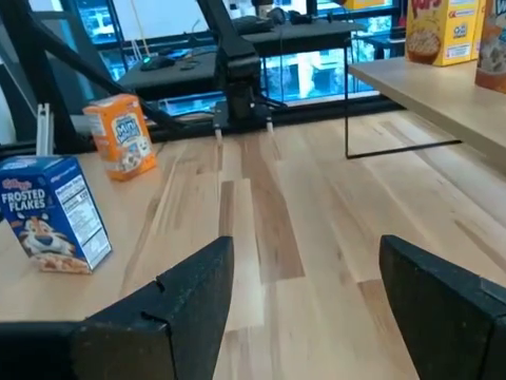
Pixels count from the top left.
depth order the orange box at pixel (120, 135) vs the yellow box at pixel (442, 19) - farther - the orange box
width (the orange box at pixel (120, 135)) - 3.2 inches
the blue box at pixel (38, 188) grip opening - 3.4 inches
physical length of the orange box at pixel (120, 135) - 5.1 inches
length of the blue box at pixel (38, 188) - 5.2 inches
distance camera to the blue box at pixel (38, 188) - 12.5 inches
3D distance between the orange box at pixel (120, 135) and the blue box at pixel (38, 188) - 9.5 inches
